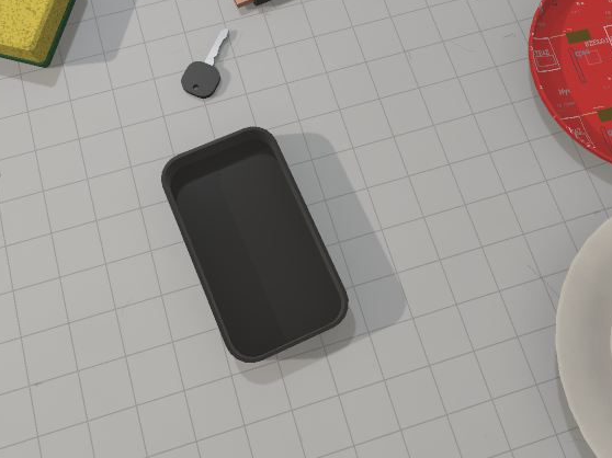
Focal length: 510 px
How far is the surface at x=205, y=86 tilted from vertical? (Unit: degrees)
90 deg
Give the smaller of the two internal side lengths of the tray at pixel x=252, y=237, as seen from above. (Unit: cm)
6.9 centimetres
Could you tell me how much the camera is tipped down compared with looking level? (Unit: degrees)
79 deg
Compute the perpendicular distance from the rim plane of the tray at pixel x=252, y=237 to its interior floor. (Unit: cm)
1.6 centimetres
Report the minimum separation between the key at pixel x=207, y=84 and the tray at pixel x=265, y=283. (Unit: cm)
3.6 centimetres
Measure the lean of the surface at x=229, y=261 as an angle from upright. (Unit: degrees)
90 deg
